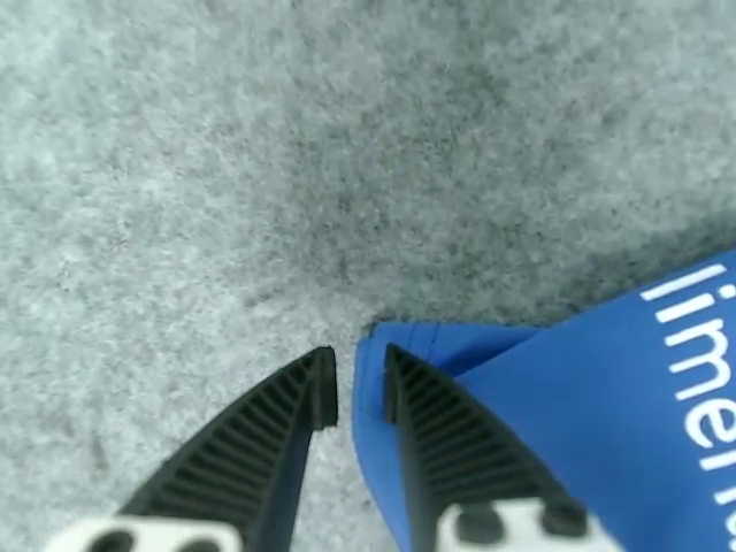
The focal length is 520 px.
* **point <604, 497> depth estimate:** 13 cm.
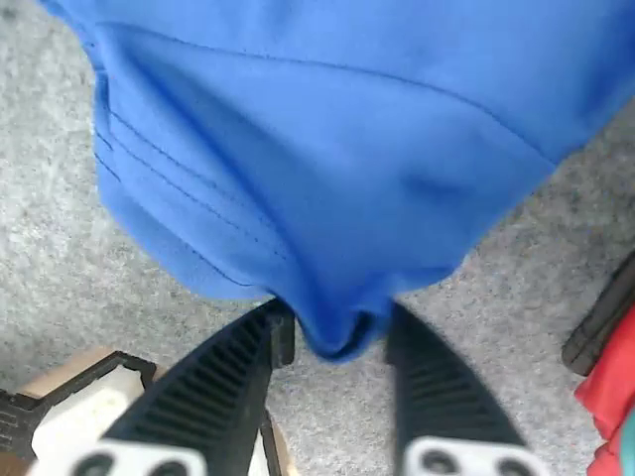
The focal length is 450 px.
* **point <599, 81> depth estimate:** 13 cm.
